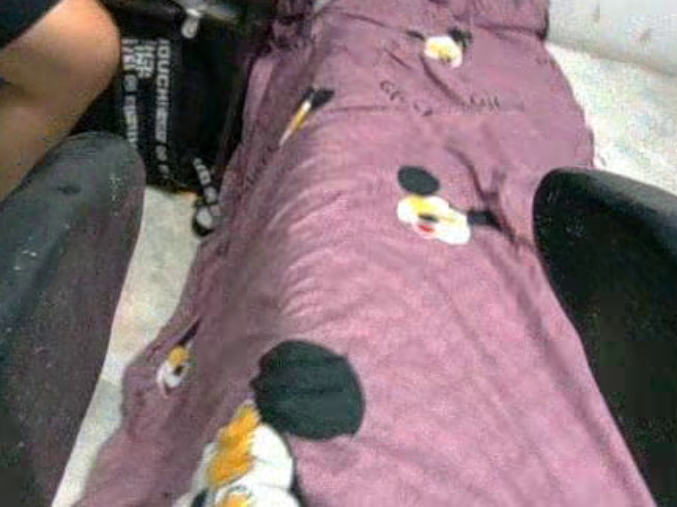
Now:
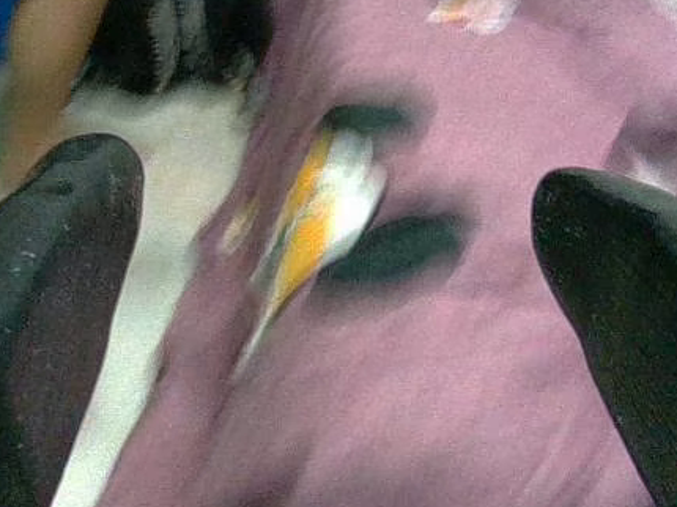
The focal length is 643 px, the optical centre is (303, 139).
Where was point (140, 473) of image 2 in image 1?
out of view
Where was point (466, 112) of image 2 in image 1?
[413, 372]
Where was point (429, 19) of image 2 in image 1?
[393, 219]
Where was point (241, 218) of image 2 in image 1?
[183, 353]
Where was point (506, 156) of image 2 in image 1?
[445, 448]
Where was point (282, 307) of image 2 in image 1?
out of view
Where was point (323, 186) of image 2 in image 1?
[256, 459]
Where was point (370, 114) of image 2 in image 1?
[316, 364]
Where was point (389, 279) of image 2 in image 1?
out of view
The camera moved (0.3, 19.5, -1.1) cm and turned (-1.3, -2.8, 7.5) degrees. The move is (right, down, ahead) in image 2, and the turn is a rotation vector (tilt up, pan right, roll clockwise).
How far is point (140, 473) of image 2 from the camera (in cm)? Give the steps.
Same point in image 1: out of view, so can't triangulate
Estimated depth ~ 61.0 cm
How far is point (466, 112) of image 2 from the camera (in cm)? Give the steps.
Same point in image 1: (413, 372)
Lens distortion: small
Corrected for the turn = (413, 372) rotated by (1.3, 2.8, -7.5) degrees = (473, 340)
Disparity in y = 340 - 112 = 228 px
Pixels from centre = 340 - 139 = 201 px
Depth = (focal length * move down - pixels from centre * move ahead) / disparity = (643 * 19.5 - 201 * (-1.1)) / 228 = (12538.5 - (-221.1)) / 228 = 12759.6 / 228 = 56.0 cm
